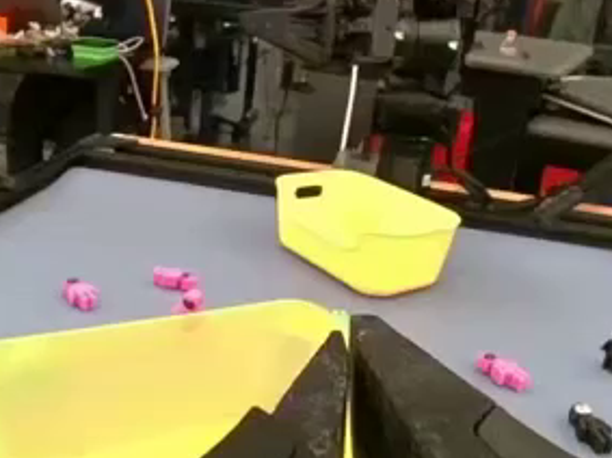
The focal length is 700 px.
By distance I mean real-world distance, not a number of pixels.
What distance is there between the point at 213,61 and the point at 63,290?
3396 mm

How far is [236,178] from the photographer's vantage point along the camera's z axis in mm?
783

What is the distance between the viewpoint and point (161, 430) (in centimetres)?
36.3

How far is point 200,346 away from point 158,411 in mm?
40

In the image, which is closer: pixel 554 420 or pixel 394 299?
pixel 554 420

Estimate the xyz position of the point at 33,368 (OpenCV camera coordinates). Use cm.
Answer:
(-12.7, 6.5, 31.8)

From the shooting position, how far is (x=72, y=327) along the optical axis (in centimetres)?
45.7

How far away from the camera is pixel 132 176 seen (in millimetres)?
772

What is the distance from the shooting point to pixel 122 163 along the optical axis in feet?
2.577

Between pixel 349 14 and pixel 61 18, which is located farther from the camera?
pixel 61 18

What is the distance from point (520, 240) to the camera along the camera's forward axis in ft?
2.385

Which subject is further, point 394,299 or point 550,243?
point 550,243

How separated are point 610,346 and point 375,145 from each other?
36.1cm

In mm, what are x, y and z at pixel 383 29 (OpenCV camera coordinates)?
(59, -154, 543)

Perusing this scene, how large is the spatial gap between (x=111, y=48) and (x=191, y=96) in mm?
1689

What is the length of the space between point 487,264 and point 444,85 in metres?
0.176

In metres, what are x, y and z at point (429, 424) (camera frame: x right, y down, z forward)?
(0.012, 0.019, 0.071)

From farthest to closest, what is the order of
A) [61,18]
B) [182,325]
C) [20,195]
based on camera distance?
1. [61,18]
2. [20,195]
3. [182,325]

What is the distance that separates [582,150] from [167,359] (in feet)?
2.682

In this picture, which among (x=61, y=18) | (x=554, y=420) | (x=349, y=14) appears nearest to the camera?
(x=554, y=420)

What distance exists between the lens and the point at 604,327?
0.558 m

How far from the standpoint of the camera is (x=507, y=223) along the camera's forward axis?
747mm

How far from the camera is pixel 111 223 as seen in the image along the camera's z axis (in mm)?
634
